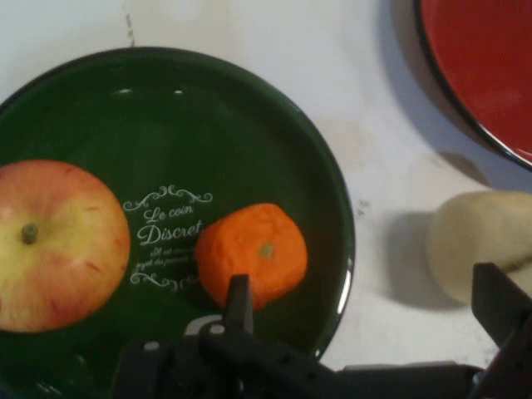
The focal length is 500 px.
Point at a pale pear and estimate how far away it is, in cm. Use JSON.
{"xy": [482, 241], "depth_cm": 27.4}
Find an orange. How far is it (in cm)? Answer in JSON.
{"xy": [253, 253], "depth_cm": 26.4}
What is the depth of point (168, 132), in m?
0.320
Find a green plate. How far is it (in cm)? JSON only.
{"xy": [208, 117], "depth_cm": 32.5}
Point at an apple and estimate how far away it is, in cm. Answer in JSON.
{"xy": [55, 244], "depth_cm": 22.5}
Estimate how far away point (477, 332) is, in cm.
33.2
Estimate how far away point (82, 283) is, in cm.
22.6
